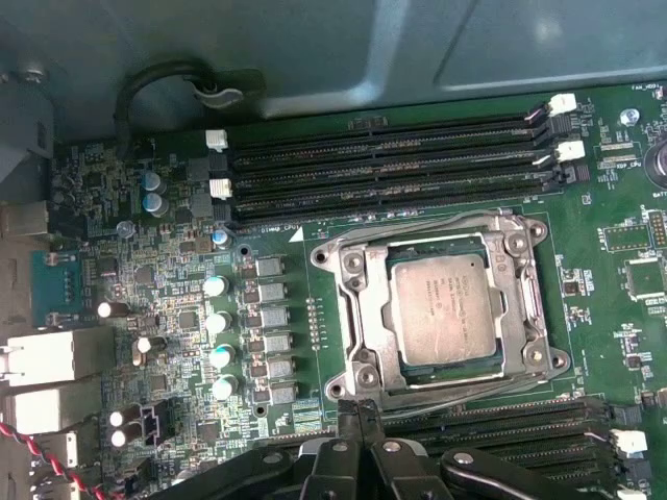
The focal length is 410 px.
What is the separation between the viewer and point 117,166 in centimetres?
17.9

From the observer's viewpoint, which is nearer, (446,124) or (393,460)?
(393,460)

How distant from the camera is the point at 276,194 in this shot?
17.6cm

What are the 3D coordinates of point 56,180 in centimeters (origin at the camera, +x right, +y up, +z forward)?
(-11.9, 3.2, 17.6)

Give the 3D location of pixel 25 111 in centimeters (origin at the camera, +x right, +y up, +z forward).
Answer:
(-9.9, 4.6, 13.1)

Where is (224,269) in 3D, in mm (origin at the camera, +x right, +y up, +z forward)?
(-46, -6, 174)

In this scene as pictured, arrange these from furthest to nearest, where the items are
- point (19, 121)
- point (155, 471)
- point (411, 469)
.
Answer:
1. point (155, 471)
2. point (19, 121)
3. point (411, 469)

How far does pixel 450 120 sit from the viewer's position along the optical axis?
0.180 metres

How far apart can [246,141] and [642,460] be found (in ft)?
0.658

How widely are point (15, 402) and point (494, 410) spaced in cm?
17.8

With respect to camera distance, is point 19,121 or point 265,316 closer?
point 19,121

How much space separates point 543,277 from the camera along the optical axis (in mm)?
176

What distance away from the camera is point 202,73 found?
0.148 m

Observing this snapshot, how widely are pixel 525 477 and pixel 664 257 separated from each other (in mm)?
140

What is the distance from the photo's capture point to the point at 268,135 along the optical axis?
18.1 centimetres

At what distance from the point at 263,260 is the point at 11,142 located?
90 millimetres

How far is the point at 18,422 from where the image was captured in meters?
0.140

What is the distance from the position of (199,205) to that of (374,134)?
81mm

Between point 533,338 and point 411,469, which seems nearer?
point 411,469

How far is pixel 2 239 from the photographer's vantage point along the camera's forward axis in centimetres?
14.9

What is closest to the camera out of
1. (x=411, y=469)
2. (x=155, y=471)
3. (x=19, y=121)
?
(x=411, y=469)

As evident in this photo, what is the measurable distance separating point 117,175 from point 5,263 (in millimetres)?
54

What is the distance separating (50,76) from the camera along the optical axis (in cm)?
13.4
